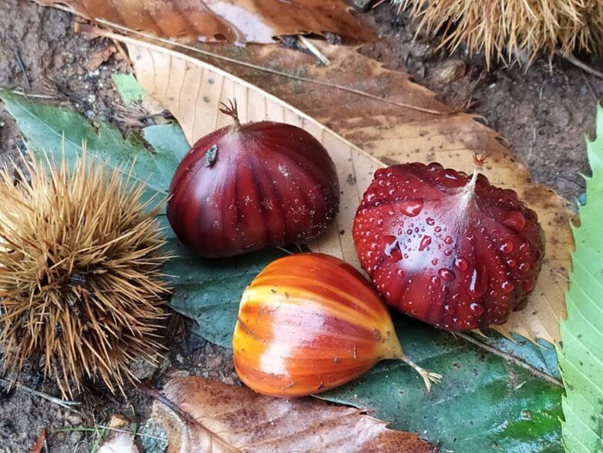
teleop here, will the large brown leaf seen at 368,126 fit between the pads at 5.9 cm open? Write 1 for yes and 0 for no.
1
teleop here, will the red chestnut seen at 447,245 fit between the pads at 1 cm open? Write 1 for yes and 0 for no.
0
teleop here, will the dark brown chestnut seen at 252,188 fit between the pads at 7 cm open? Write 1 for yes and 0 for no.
1
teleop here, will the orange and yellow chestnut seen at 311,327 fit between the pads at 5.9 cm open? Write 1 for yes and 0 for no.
1
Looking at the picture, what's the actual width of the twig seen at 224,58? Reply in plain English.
To fit around the twig seen at 224,58, the fingers should spread 0.001 m.
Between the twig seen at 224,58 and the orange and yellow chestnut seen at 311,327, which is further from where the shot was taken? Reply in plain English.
Of the orange and yellow chestnut seen at 311,327 and the twig seen at 224,58, the more remote from the camera is the twig.
